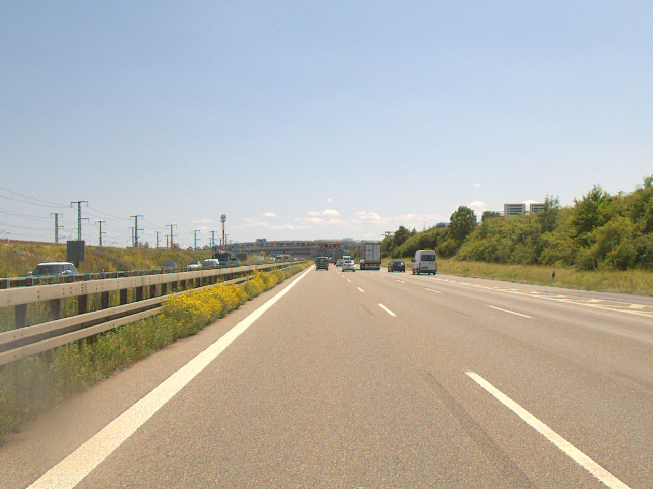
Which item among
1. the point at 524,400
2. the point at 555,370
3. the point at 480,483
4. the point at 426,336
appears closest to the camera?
the point at 480,483

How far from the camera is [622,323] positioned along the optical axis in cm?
2015

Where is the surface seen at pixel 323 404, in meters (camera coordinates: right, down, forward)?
(-0.03, 1.58, 8.62)

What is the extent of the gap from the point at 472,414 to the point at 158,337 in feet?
24.1

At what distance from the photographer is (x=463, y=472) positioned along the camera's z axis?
5942 millimetres

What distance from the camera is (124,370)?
1122 centimetres

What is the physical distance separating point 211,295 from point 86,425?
12.6m

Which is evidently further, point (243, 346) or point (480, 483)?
point (243, 346)

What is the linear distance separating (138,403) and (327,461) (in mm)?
3064

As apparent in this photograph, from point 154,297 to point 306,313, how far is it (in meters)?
6.29

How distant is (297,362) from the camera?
39.4ft

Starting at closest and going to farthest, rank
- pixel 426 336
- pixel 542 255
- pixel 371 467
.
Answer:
pixel 371 467, pixel 426 336, pixel 542 255

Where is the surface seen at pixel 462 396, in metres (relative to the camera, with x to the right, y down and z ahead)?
(1.50, 1.60, 9.17)

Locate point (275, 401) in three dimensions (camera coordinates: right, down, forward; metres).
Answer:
(-0.54, 1.59, 8.83)

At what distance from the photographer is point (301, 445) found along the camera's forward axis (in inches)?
266

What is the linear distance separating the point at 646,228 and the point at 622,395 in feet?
177

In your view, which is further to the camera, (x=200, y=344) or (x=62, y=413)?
(x=200, y=344)

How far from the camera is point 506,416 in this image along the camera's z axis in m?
7.99

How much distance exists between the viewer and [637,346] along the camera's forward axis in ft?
48.0

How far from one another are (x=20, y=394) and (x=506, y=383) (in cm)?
558

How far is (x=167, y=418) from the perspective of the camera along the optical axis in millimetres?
7825

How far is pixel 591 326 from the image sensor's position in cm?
1881
